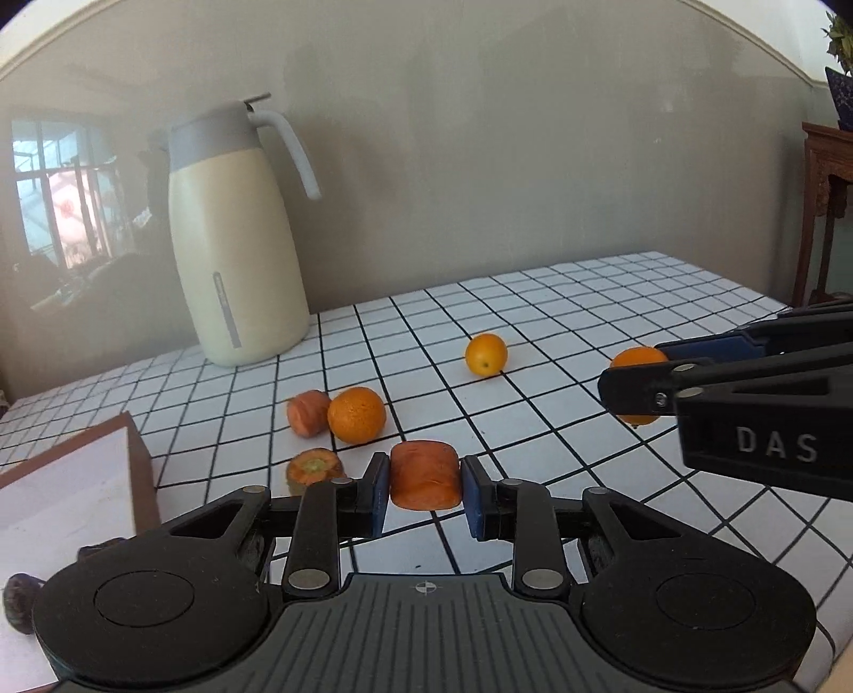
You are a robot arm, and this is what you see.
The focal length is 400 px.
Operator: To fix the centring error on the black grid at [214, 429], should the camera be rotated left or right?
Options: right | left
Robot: left
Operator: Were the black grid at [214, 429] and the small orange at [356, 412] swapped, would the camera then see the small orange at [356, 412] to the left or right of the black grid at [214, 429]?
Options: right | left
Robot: left
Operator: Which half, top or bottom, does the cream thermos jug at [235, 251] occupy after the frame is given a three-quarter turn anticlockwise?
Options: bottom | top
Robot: top
